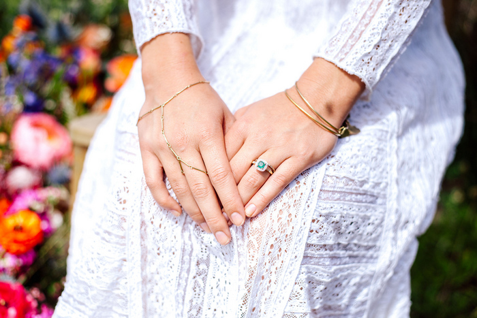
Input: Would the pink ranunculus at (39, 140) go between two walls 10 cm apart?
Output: Yep.
